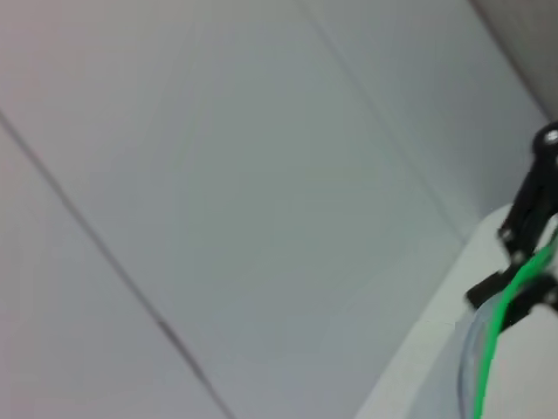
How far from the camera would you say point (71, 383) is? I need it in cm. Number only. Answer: 41.1
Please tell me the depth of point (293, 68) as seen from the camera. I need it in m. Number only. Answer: 0.608
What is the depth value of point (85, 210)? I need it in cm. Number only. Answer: 44.6
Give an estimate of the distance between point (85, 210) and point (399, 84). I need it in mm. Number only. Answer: 369
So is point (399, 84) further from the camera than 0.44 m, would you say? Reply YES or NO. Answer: YES
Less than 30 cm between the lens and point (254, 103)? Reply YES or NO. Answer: NO
